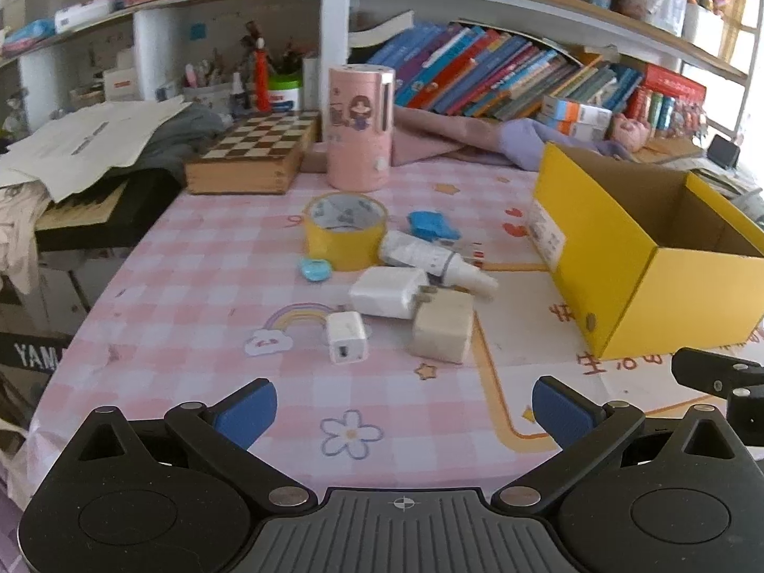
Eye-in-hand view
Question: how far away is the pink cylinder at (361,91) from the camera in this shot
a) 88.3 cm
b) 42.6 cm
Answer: b

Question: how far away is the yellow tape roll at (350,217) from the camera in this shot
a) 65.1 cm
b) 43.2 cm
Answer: b

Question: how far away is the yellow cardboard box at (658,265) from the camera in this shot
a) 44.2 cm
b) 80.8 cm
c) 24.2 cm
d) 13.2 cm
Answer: c

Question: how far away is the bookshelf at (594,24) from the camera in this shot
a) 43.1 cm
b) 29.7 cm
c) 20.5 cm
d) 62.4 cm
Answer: d

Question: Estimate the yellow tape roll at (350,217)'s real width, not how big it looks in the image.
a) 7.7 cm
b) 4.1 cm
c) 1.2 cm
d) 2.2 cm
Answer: a

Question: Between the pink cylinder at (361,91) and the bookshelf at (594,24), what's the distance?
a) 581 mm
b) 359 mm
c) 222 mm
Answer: a

